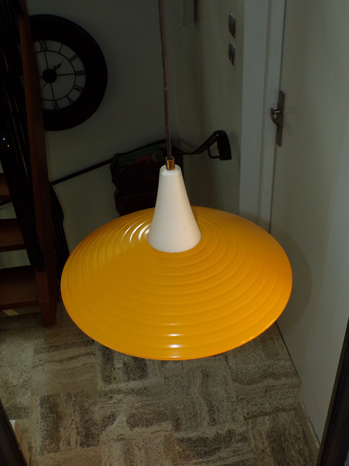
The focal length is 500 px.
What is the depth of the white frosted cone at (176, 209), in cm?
74.5
